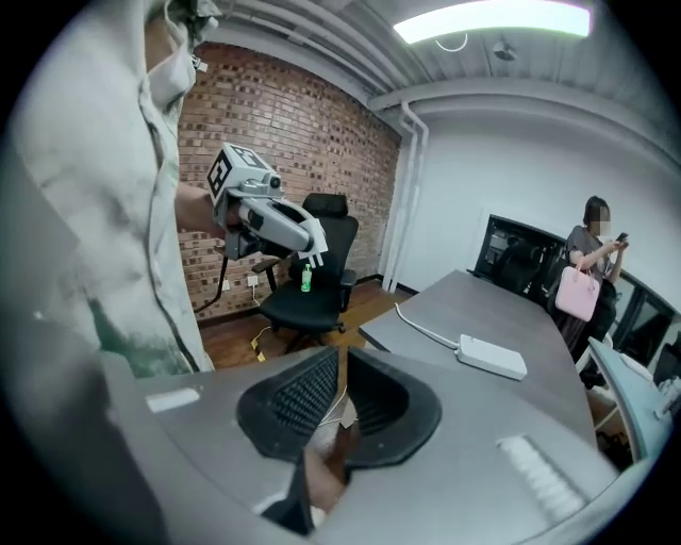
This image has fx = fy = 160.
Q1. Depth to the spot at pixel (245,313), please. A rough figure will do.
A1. 4ft

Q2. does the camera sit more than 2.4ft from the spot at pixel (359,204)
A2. yep

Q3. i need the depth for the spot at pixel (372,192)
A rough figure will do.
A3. 6ft

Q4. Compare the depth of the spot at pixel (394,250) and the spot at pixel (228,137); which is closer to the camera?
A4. the spot at pixel (228,137)

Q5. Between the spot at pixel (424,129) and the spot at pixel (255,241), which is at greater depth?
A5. the spot at pixel (424,129)

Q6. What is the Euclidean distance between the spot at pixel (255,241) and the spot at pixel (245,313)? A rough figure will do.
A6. 5ft

